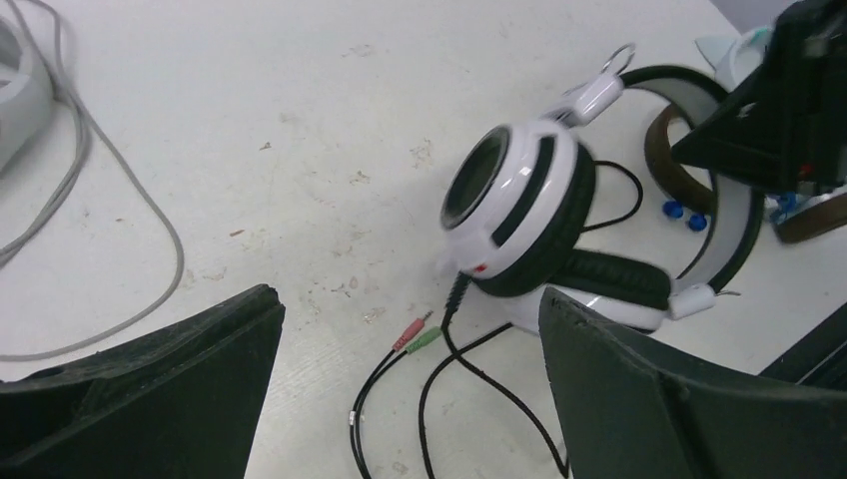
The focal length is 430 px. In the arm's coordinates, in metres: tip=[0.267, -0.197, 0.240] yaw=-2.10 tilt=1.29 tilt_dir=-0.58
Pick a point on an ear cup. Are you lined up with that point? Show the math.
Ear cup: at (607, 274)
Going straight down, the gripper lands at: (366, 372)
Error right in the image ≈ 0.116 m
Error up in the image ≈ 0.035 m
Image right, in the arm's axes = (cos(yaw), sin(yaw)) = (cos(-2.10), sin(-2.10)) = (-0.505, -0.863)
Image up, in the arm's axes = (-sin(yaw), cos(yaw)) = (0.863, -0.505)
Move = error right × image right + error up × image up = 0.116 × (-0.505, -0.863) + 0.035 × (0.863, -0.505) = (-0.028, -0.118) m
New position = tip + move = (0.267, -0.197) + (-0.028, -0.118) = (0.239, -0.315) m
Length of the move = √((-0.028)² + (-0.118)²) = 0.121 m
Lined up (within 0.02 m)? 0.121 ≥ 0.02, so no
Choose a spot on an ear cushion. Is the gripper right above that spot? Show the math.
Ear cushion: at (542, 259)
Going straight down, the gripper lands at: (366, 372)
Error right in the image ≈ 0.074 m
Error up in the image ≈ 0.035 m
Image right, in the arm's axes = (cos(yaw), sin(yaw)) = (cos(-2.10), sin(-2.10)) = (-0.505, -0.863)
Image up, in the arm's axes = (-sin(yaw), cos(yaw)) = (0.863, -0.505)
Move = error right × image right + error up × image up = 0.074 × (-0.505, -0.863) + 0.035 × (0.863, -0.505) = (-0.007, -0.082) m
New position = tip + move = (0.267, -0.197) + (-0.007, -0.082) = (0.260, -0.279) m
Length of the move = √((-0.007)² + (-0.082)²) = 0.082 m
Lined up (within 0.02 m)? 0.082 ≥ 0.02, so no
